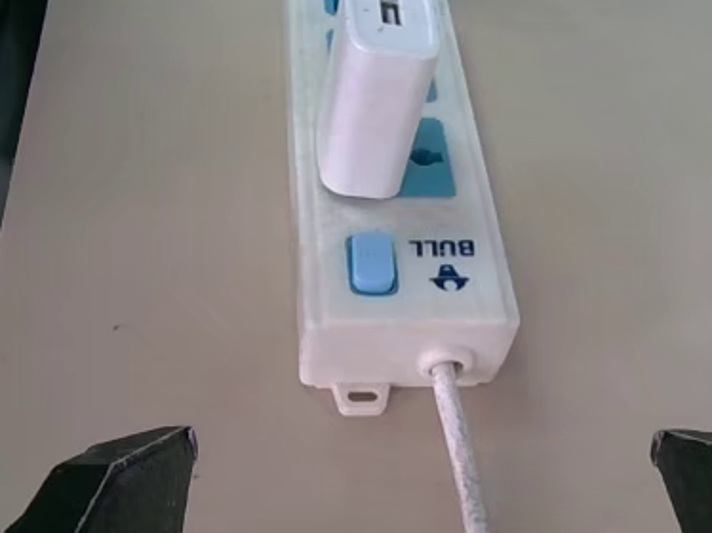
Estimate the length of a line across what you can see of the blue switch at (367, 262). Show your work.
Physical size ~ 1.1 cm
Edge pixels: (349, 264), (395, 261)
Size in the image = sqrt((395 - 349)**2 + (264 - 261)**2) = 46 px
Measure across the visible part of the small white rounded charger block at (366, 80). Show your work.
Physical size ~ 2.4 cm
Edge pixels: (328, 74), (426, 91)
Size in the image = sqrt((426 - 328)**2 + (91 - 74)**2) = 99 px
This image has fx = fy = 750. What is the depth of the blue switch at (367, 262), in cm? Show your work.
Depth = focal length * physical size / size in the image = 750 * 1.1 / 46 = 17.9 cm
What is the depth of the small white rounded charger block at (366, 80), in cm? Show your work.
Depth = focal length * physical size / size in the image = 750 * 2.4 / 99 = 18.2 cm
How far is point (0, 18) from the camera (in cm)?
83.4
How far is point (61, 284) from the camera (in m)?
0.222
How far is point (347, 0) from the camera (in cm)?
17.5
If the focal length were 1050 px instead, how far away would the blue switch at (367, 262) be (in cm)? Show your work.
Depth = focal length * physical size / size in the image = 1050 * 1.1 / 46 = 25.1 cm
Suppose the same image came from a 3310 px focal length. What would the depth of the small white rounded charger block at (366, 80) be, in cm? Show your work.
Depth = focal length * physical size / size in the image = 3310 * 2.4 / 99 = 80.2 cm
